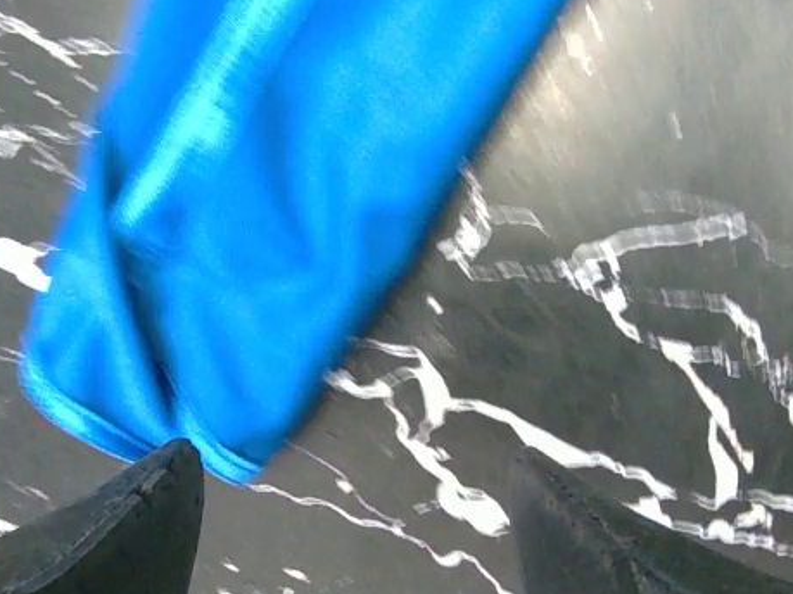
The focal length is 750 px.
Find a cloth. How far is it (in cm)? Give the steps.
Pixel: (315, 78)
Edge pixels: (122, 63), (422, 241)
Apparent size = sqrt((422 - 122)**2 + (241 - 63)**2) = 349 px
Actual size ~ 8.8 cm
Depth = focal length * actual size / apparent size = 750 * 8.8 / 349 = 18.9 cm
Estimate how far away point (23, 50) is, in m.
0.218
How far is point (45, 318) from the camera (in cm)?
20.4
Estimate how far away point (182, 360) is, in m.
0.199
